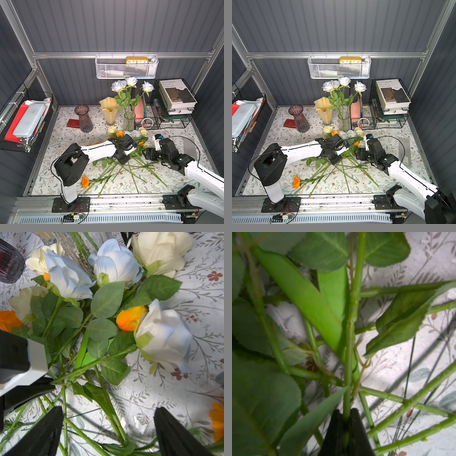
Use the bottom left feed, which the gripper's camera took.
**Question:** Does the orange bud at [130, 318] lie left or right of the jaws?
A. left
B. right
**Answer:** B.

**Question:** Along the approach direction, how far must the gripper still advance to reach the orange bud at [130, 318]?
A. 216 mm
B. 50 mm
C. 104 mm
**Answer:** C.

